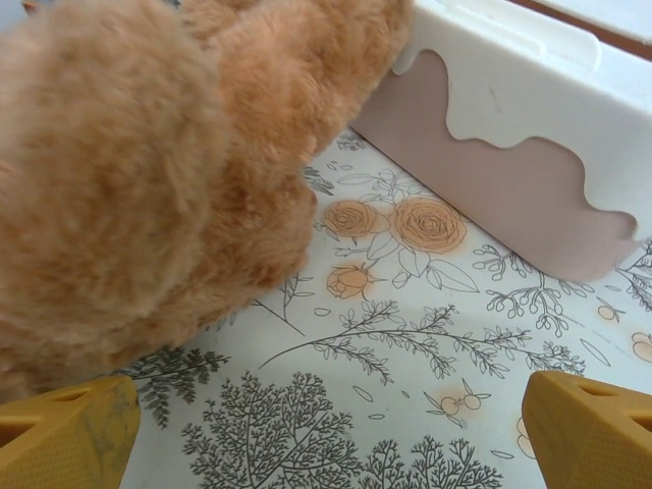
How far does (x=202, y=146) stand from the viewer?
0.070 m

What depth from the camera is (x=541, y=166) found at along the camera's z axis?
16.0 cm

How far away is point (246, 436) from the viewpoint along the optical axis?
144 mm

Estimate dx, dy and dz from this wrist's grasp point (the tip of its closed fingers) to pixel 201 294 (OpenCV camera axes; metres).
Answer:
(-0.041, -0.019, 0.035)

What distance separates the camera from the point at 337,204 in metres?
0.217

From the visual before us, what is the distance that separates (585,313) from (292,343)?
13.1 cm

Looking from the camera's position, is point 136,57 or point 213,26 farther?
point 213,26

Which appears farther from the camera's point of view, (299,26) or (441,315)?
(441,315)

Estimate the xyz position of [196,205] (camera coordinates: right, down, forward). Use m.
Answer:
(-0.023, -0.007, 0.073)

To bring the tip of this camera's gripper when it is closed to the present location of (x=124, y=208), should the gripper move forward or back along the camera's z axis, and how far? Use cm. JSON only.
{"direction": "back", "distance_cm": 2.9}

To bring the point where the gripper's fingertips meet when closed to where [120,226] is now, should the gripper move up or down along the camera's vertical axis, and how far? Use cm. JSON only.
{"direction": "up", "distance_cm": 3.8}

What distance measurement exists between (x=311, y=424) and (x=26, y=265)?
0.371 feet

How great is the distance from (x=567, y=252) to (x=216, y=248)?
0.147 meters

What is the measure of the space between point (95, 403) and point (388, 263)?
0.140 meters

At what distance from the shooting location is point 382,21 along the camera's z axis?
148 millimetres

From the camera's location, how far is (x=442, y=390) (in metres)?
0.156

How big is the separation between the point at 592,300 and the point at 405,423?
0.108 metres

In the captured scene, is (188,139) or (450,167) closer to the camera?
(188,139)

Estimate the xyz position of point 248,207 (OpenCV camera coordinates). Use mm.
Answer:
(-24, -12, 130)

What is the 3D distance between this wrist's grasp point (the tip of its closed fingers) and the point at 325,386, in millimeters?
66

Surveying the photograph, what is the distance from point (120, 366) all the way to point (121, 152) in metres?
0.092

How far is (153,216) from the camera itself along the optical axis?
6.9 cm

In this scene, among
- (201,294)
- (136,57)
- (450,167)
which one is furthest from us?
(450,167)

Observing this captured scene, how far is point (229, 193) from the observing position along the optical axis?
0.123 m

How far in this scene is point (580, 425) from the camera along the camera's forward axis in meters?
0.074

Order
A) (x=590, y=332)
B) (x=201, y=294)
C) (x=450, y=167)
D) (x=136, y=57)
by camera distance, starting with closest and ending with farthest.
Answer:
1. (x=136, y=57)
2. (x=201, y=294)
3. (x=590, y=332)
4. (x=450, y=167)

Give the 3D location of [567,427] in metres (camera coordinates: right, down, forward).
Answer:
(0.049, 0.036, 0.078)
